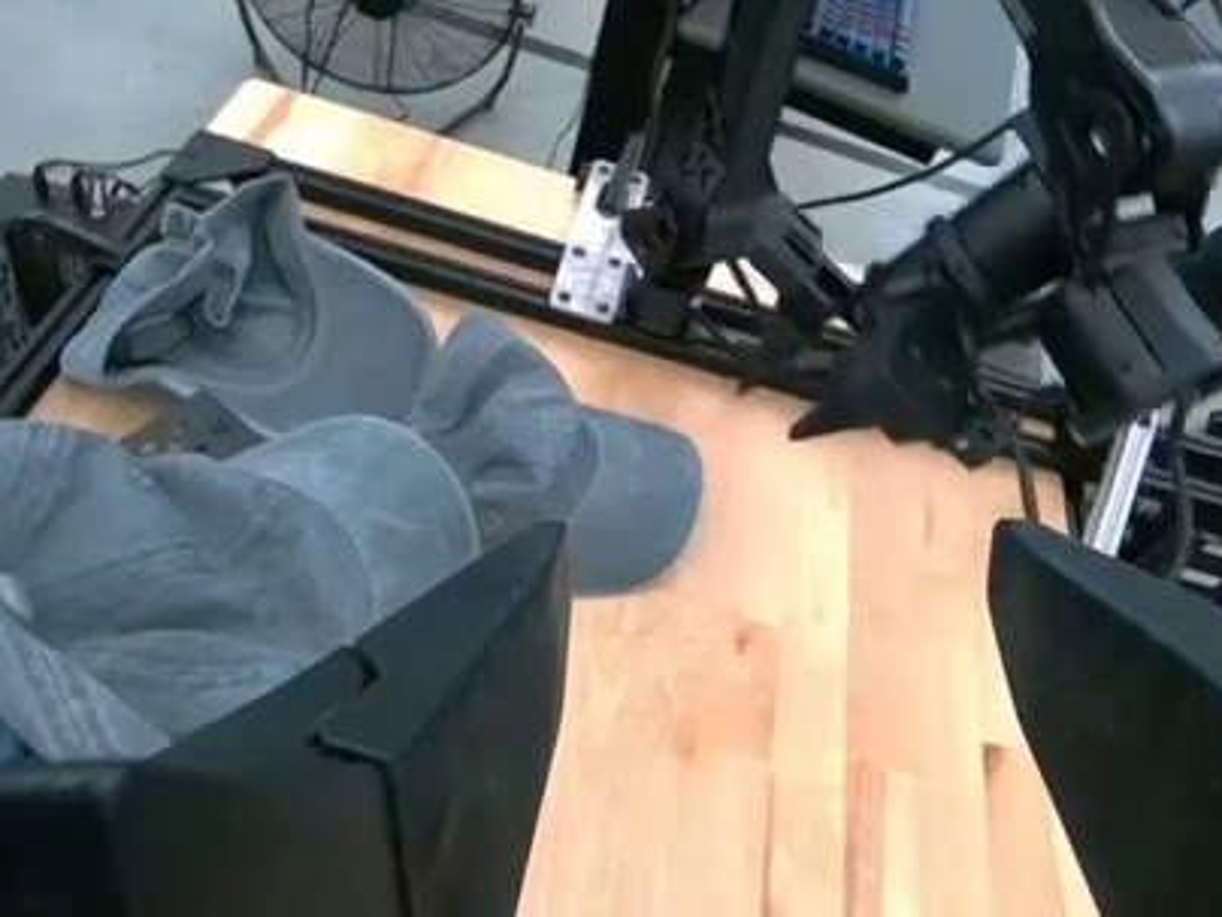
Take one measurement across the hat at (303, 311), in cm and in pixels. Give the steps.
Physical size ≈ 19.7 cm
Edges: (127, 263), (430, 347)
Size in pixels = √((430 - 127)² + (347 - 263)²) = 314 px
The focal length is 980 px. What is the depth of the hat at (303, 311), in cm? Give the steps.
Depth = focal length · physical size / size in pixels = 980 · 19.7 / 314 = 61.5 cm
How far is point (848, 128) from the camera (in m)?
1.029
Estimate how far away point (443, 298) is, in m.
0.739
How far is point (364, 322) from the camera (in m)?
0.674
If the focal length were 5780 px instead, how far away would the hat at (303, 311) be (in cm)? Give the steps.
Depth = focal length · physical size / size in pixels = 5780 · 19.7 / 314 = 362.6 cm
